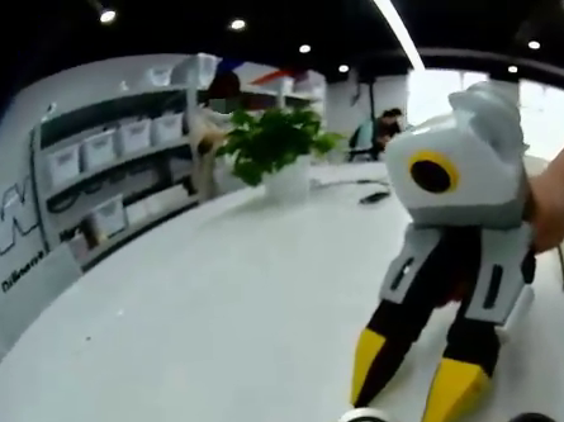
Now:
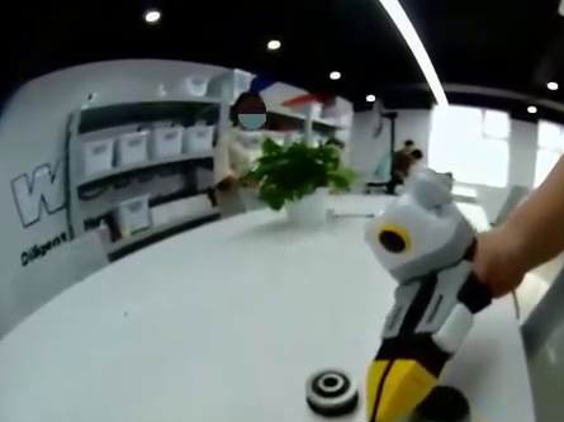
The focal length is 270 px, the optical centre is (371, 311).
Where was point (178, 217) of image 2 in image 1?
[154, 212]
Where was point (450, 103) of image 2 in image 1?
[427, 67]
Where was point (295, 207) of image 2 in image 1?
[275, 180]
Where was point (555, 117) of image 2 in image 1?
[537, 76]
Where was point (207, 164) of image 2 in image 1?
[179, 153]
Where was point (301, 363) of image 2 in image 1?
[309, 392]
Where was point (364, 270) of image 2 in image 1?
[368, 243]
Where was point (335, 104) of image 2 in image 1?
[307, 78]
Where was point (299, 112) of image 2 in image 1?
[270, 88]
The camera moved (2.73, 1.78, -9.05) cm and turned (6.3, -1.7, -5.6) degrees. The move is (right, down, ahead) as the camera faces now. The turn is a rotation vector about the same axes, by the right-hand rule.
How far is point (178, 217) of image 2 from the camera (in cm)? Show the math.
In image 1: (154, 212)
Lens distortion: too large to triangulate
Depth ≈ 187.2 cm
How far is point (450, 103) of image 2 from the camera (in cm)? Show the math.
In image 1: (427, 67)
Lens distortion: too large to triangulate
Depth ≈ 364.9 cm
